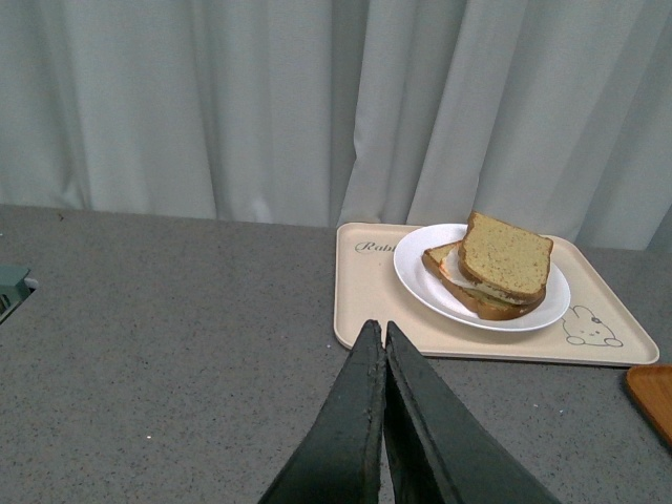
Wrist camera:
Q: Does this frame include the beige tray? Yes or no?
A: yes
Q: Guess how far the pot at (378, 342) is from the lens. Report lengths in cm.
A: I'd need a view that shows the pot, and this one doesn't.
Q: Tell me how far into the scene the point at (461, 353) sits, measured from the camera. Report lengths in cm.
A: The camera is 45.3 centimeters from the point at (461, 353).
